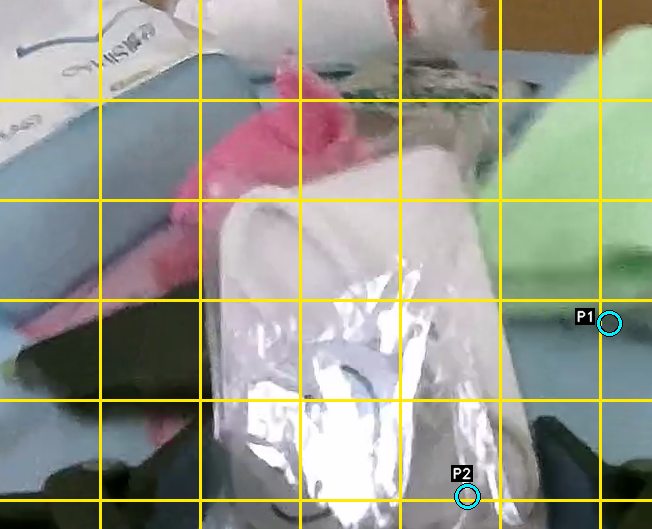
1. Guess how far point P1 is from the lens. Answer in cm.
18.4
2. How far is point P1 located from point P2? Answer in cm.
9.4
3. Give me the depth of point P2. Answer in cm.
11.1
